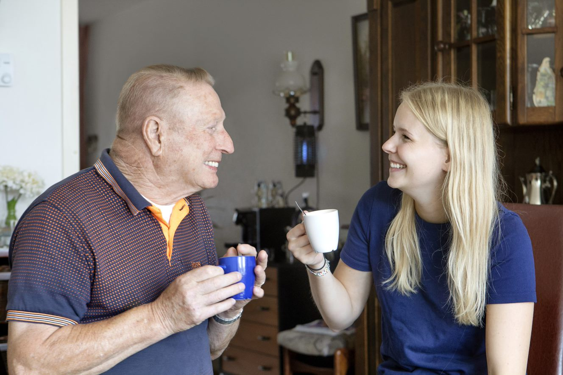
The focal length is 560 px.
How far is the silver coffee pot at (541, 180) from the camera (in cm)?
240.8
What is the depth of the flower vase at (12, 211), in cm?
231.8
